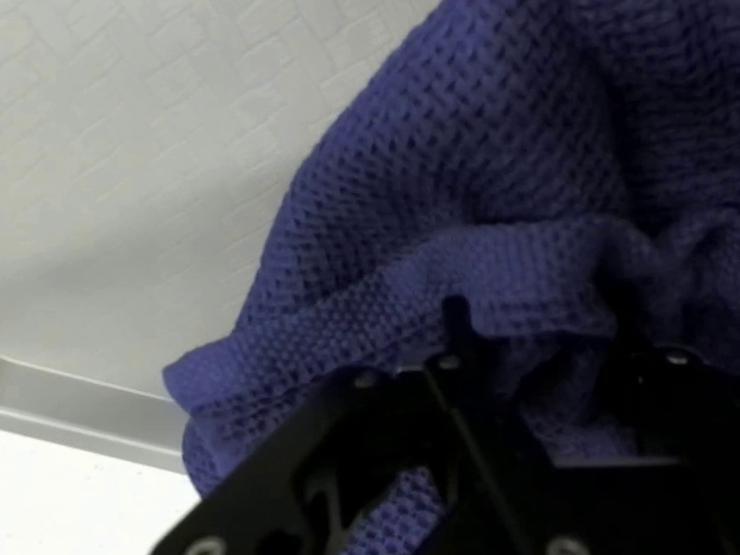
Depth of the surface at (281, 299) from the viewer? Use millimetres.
~158mm.

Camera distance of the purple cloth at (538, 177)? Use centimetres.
~12.9cm.

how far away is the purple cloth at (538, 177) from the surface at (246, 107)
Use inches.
~3.2in.

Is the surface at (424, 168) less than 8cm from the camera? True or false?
False.

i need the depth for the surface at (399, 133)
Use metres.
~0.129m.

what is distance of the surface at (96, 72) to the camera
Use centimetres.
~16.3cm.

